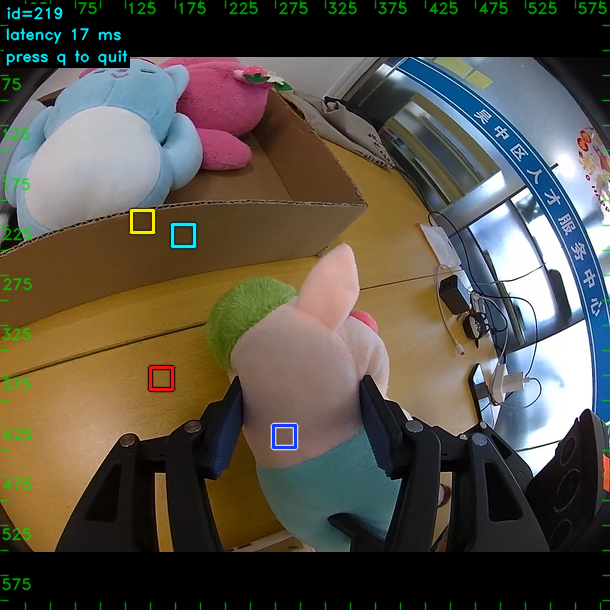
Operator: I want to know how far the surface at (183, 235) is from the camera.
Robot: 113 millimeters
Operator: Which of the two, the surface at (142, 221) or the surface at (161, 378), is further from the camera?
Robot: The surface at (161, 378)
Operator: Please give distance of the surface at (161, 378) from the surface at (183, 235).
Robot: 92 millimeters
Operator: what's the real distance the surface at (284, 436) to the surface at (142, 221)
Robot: 121 millimeters
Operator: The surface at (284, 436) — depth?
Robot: 100 millimeters
